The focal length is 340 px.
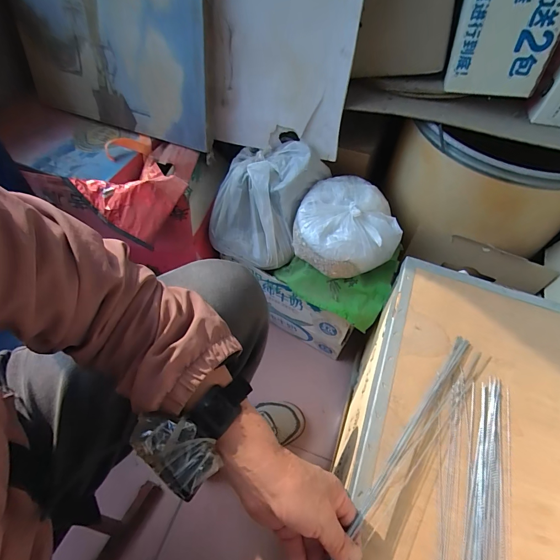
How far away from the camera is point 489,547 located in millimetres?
358

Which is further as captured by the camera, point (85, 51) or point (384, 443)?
point (85, 51)

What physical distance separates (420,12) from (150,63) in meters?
0.49

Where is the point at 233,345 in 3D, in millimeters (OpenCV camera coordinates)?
(-46, 65, 338)

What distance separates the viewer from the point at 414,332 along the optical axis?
1.587ft

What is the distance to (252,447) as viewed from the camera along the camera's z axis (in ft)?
1.00

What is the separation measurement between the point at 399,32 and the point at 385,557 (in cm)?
78.0

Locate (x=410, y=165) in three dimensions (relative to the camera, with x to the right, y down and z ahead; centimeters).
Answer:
(27.0, -23.5, 68.9)

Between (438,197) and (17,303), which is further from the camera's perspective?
(438,197)

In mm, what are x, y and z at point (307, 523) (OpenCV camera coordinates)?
(24, 213, 297)

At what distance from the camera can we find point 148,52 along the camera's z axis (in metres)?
0.61

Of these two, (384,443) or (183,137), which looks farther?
(183,137)

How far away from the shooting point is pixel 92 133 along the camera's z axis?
28.59 inches

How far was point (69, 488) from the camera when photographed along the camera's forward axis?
0.39 m

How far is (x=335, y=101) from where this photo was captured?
0.59 metres

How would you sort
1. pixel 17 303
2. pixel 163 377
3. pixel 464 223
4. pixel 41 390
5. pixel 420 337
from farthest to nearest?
pixel 464 223
pixel 420 337
pixel 41 390
pixel 163 377
pixel 17 303

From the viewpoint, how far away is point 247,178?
25.55 inches

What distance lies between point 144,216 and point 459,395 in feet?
1.87

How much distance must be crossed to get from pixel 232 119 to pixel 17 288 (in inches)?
21.77

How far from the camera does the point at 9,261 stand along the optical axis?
0.22 metres

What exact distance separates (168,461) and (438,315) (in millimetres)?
401

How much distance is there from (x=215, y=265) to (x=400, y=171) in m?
0.50

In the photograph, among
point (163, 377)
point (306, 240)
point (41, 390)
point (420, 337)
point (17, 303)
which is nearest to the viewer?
point (17, 303)
